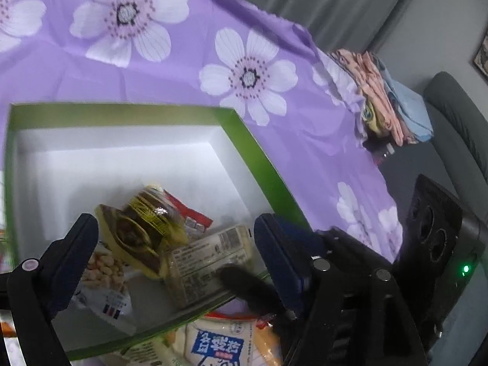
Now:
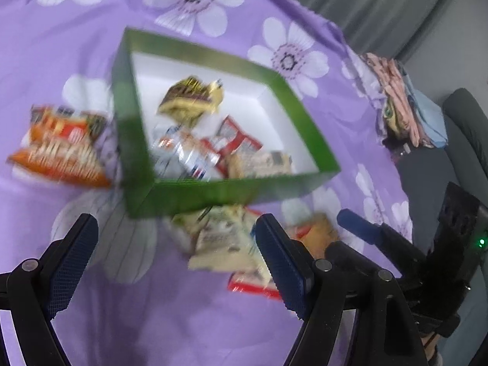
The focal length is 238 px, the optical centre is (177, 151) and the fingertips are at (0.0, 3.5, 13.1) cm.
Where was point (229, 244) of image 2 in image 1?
out of view
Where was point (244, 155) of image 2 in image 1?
[183, 251]
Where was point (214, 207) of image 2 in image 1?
[140, 342]
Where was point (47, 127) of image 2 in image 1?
out of view
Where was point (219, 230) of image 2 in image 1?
out of view
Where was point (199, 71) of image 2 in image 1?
[126, 132]
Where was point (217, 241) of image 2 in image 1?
out of view
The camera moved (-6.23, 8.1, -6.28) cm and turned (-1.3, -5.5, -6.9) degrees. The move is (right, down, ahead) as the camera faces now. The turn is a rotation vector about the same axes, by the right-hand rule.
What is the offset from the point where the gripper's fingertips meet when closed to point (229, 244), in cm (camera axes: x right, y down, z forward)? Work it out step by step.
In image 1: out of view, so can't triangulate
Estimated depth ≈ 17.3 cm
Right of the camera ≈ 4.0 cm
Down from the camera ≈ 7.3 cm
Offset = (right, down, depth) - fingertips = (4.0, 7.3, 17.3) - (0.0, 3.5, 13.1) = (4.0, 3.8, 4.2) cm
Between the fingers? no
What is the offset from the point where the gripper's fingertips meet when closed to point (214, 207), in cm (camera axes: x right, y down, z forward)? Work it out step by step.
In image 1: (140, 342)
Lens distortion: too large to triangulate
Estimated depth ≈ 20.1 cm
Right of the camera ≈ 3.2 cm
Down from the camera ≈ 4.9 cm
Offset = (right, down, depth) - fingertips = (3.2, 4.9, 20.1) - (0.0, 3.5, 13.1) = (3.2, 1.4, 7.0) cm
Between the fingers? no
